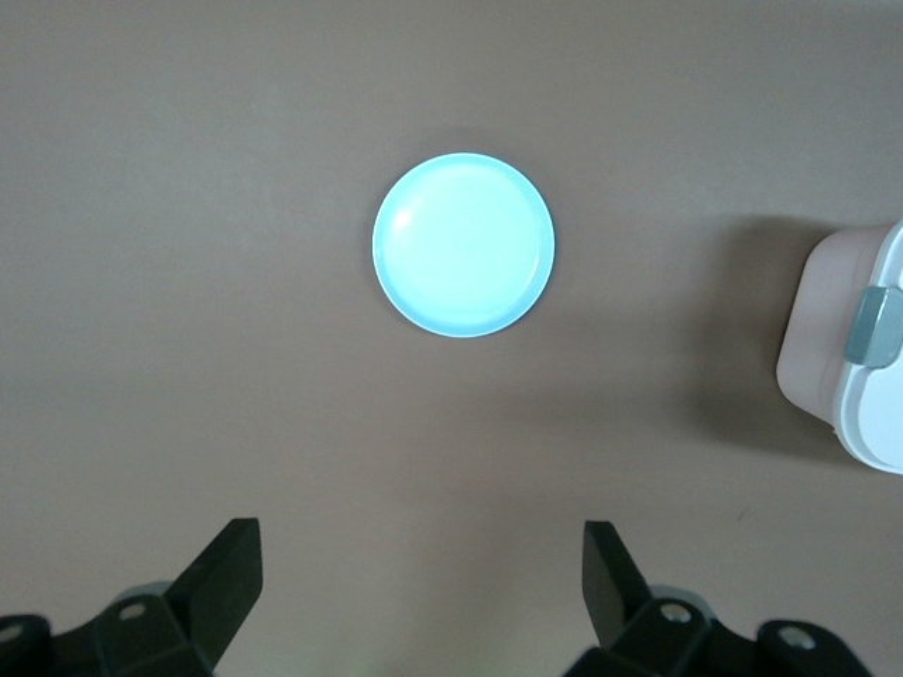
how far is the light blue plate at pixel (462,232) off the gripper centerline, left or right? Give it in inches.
right: 0.6 inches

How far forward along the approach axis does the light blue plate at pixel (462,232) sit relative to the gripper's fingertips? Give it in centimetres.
41.8 centimetres

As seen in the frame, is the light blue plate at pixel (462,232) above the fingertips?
yes

